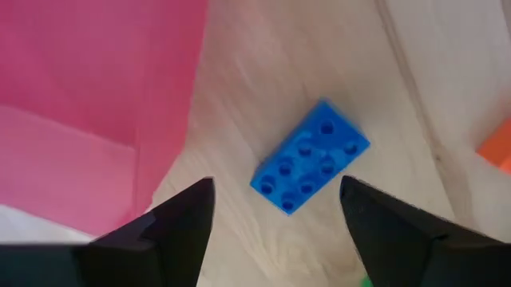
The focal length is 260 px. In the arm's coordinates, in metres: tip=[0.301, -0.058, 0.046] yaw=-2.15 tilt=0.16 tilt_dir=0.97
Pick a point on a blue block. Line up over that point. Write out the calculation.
Blue block: pixel (310, 155)
Spot straight below the gripper: (286, 157)
Gap right in the picture: about 0.013 m
Gap up in the picture: about 0.002 m
Picture right, in the arm's axes = (cos(yaw), sin(yaw)) = (cos(-2.15), sin(-2.15)) = (-0.547, -0.837)
Picture up, in the arm's axes = (-sin(yaw), cos(yaw)) = (0.837, -0.547)
Move = gap right * picture right + gap up * picture up = 0.013 * (-0.547, -0.837) + 0.002 * (0.837, -0.547) = (-0.005, -0.012) m
Goal = tip + move = (0.301, -0.058) + (-0.005, -0.012) = (0.296, -0.070) m
Length of the move = sqrt((-0.005)^2 + (-0.012)^2) = 0.013 m
Lined up to begin with (within 0.02 m)? 0.013 < 0.02, so yes
